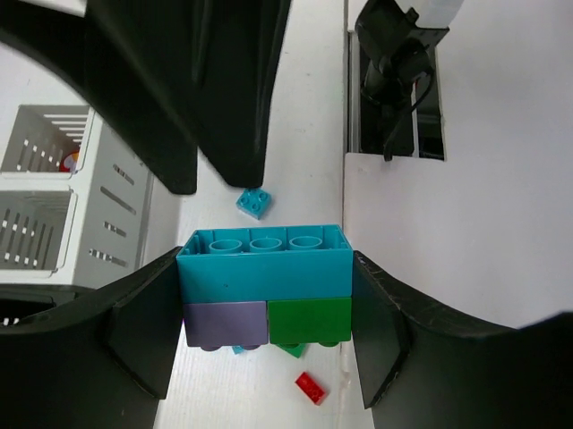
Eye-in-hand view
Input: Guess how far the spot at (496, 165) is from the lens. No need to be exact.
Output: 46 cm.
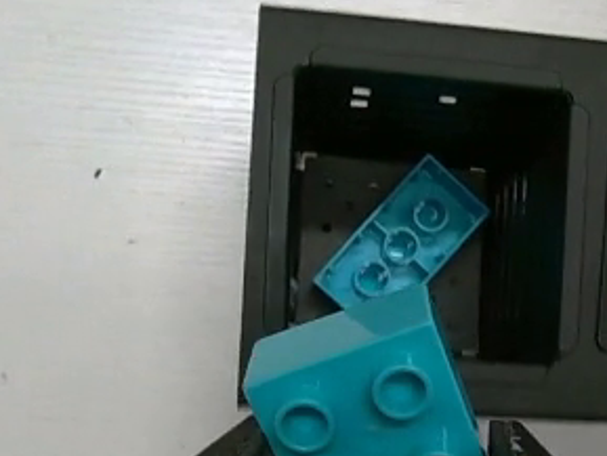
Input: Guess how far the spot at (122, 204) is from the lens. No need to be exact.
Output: 35 cm.
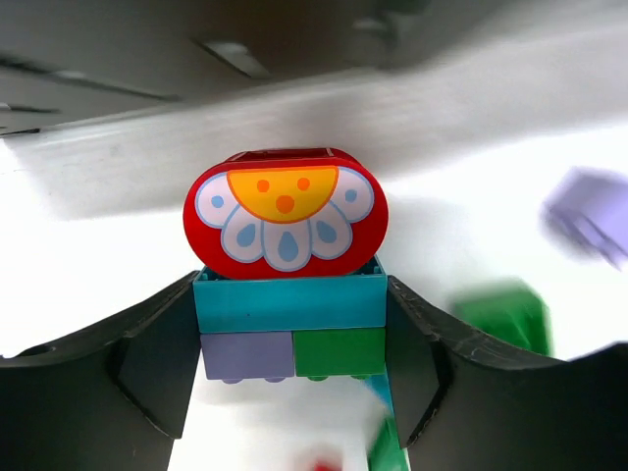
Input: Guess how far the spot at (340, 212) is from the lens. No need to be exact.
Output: 12 cm.
